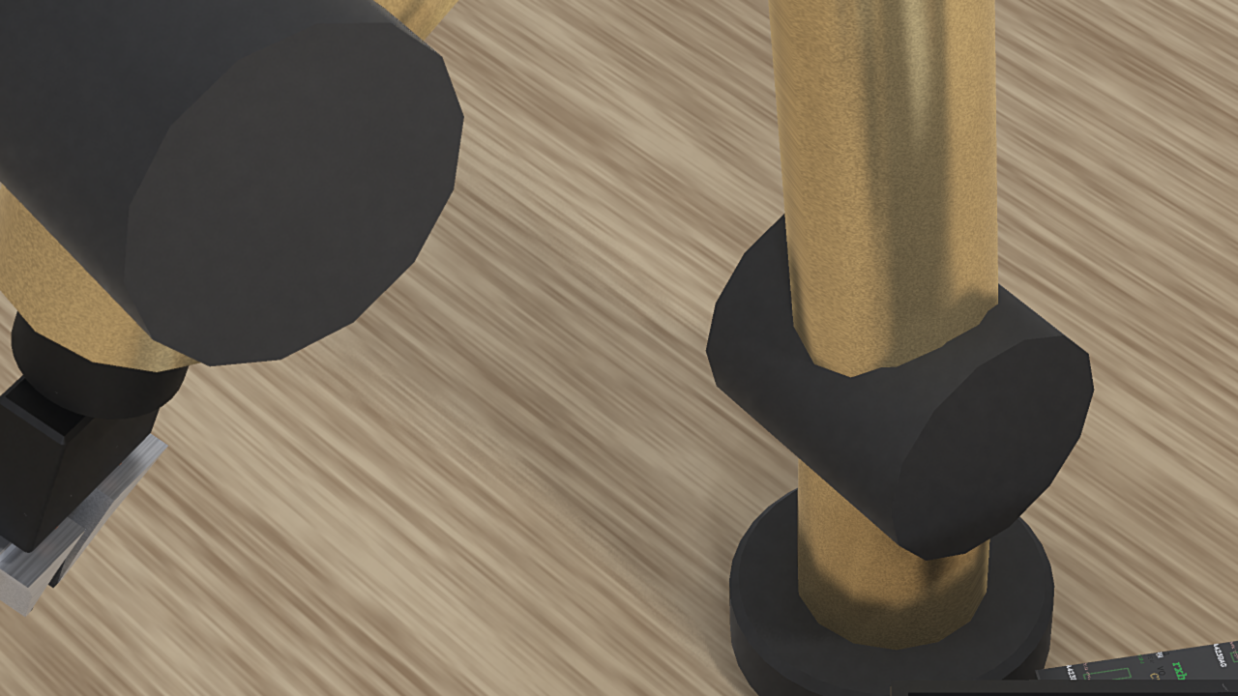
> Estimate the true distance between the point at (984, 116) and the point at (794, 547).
0.28 m.
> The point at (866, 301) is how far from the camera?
1.18 m.
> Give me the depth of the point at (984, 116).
1.14 m.
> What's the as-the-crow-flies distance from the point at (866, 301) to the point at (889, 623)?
0.18 m.
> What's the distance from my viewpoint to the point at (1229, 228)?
1.55 m.
